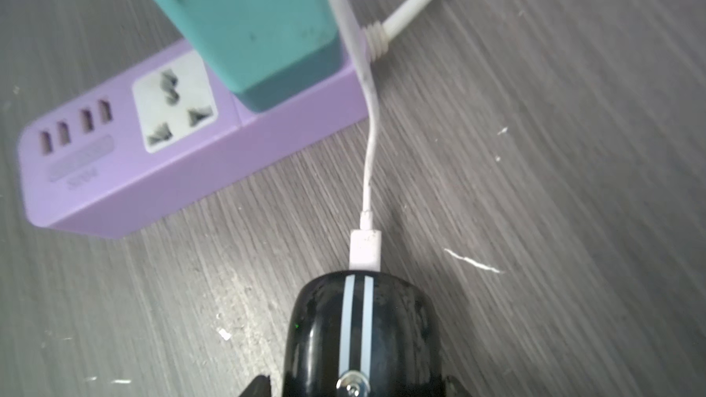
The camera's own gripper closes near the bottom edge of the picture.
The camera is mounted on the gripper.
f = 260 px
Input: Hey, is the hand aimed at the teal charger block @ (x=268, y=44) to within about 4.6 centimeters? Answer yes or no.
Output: no
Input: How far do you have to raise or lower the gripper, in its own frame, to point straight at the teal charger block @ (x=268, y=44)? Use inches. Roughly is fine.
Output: up 4 inches
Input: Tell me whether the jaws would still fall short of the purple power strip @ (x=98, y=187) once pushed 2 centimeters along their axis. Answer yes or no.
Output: yes
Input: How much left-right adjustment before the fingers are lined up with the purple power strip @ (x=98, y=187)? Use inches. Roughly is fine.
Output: left 4 inches
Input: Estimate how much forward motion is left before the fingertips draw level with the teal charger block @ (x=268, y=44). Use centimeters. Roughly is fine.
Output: 3 centimeters
